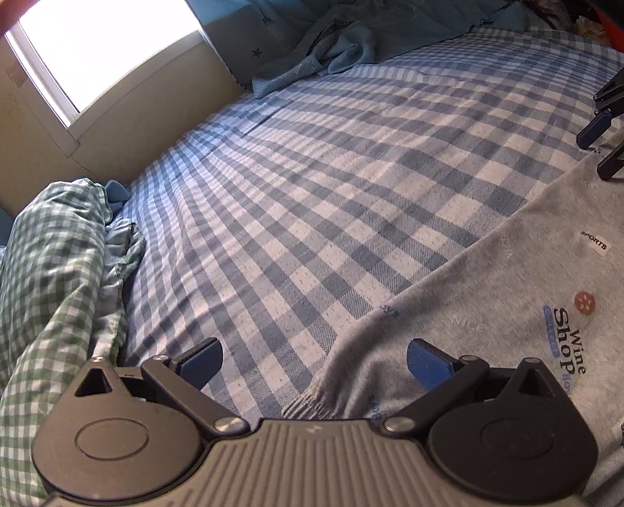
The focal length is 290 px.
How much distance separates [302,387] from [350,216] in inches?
5.94

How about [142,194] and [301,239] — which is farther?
[142,194]

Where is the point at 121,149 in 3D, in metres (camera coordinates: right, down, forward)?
(-0.579, -0.362, 0.668)

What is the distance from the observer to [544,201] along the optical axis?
0.18 metres

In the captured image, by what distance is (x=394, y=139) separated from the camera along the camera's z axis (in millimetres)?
304

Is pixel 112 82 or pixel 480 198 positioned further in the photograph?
pixel 112 82

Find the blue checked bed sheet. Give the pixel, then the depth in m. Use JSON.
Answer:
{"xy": [312, 176], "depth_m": 0.323}

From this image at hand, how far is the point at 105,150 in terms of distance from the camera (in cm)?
63.8

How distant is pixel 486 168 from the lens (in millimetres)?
227

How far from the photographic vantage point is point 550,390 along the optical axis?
0.06 metres

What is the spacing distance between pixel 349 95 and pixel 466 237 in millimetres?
386

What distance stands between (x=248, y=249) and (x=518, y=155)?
0.29m

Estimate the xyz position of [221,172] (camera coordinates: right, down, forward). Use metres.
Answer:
(-0.153, -0.161, 0.435)

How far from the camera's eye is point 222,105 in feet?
2.51

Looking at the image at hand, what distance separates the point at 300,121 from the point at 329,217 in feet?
0.90

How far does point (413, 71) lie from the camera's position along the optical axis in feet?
1.34

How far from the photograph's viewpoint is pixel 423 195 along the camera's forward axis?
0.24 meters

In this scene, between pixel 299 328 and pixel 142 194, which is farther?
pixel 142 194
